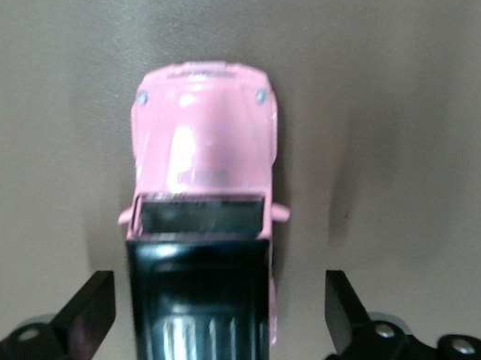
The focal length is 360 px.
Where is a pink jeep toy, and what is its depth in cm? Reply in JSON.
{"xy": [201, 213], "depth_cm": 12.1}
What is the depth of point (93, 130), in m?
0.150
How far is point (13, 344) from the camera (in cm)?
10.0
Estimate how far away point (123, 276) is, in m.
0.164
